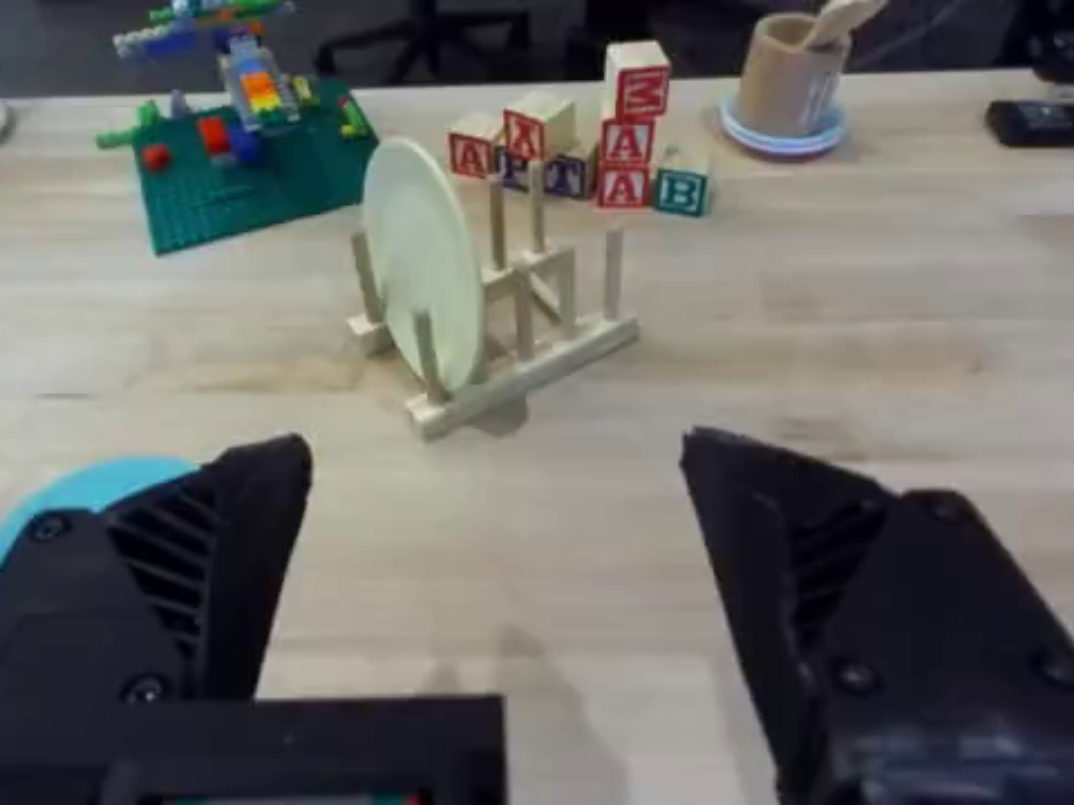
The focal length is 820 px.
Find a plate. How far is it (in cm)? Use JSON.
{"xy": [419, 233], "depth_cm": 36.1}
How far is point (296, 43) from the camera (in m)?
2.677
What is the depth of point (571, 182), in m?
0.505
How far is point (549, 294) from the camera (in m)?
0.445
